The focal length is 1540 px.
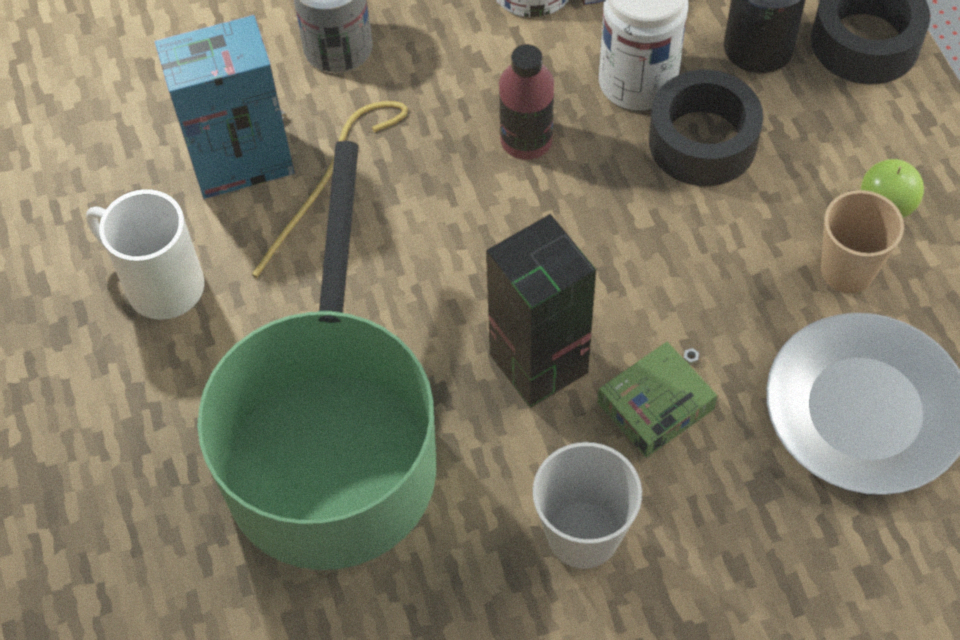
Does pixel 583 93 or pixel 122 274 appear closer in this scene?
pixel 122 274

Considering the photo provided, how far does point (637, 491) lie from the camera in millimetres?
1290

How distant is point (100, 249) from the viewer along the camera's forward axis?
5.028ft

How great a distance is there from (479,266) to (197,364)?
0.288m

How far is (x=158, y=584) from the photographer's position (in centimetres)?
135.8

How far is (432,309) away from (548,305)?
22.7cm

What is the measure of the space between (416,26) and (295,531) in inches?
24.81

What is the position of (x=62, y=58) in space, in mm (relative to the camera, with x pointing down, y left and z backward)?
(-280, 447, -1654)

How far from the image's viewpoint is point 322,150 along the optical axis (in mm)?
1586

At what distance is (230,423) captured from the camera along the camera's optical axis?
4.592 feet

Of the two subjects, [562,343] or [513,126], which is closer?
[562,343]

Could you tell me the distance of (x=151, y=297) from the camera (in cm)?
145.5

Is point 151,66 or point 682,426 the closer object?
point 682,426

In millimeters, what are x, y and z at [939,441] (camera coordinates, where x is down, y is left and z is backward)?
(110, -415, -1395)

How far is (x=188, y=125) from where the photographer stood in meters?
1.455

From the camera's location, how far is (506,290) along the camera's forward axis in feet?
4.291

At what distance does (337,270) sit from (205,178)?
9.31 inches
